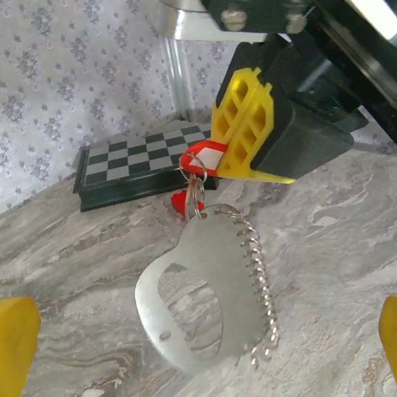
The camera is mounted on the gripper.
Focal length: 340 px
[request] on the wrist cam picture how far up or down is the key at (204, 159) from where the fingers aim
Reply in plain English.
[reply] Viewed through the wrist-mounted camera, the key at (204, 159) is displaced vertically from the gripper's boresight by 0.4 in up.
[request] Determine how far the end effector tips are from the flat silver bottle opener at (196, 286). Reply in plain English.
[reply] Measured from the fingertips, the flat silver bottle opener at (196, 286) is 13.3 in away.
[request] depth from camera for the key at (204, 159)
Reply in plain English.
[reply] From the viewpoint of this photo, the key at (204, 159) is 7.0 in away.
